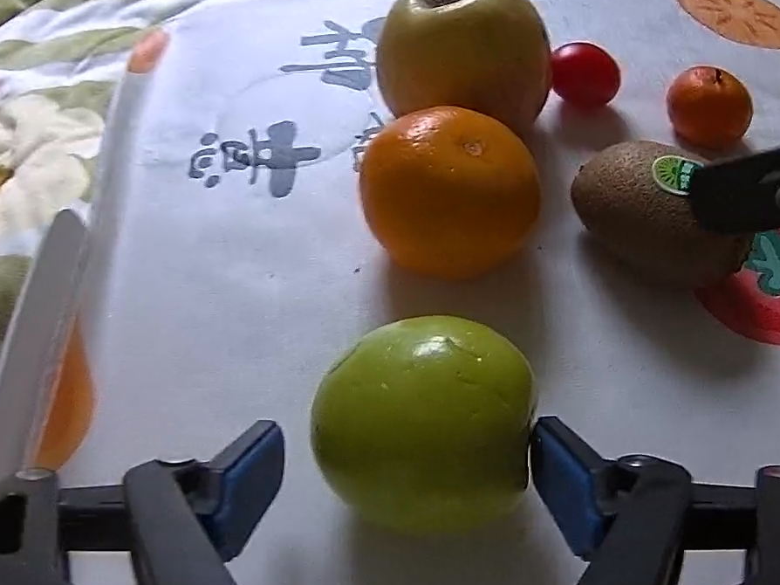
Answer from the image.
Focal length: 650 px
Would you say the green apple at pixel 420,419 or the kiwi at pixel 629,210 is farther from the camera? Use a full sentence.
Seen from the camera, of the green apple at pixel 420,419 and the kiwi at pixel 629,210 the further one is the kiwi.
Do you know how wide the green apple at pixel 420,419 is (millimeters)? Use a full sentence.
To grasp the green apple at pixel 420,419, the gripper must open about 47 mm.
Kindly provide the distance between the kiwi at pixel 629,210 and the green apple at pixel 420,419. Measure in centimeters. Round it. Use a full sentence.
The green apple at pixel 420,419 lies at a distance from the kiwi at pixel 629,210 of about 11 cm.
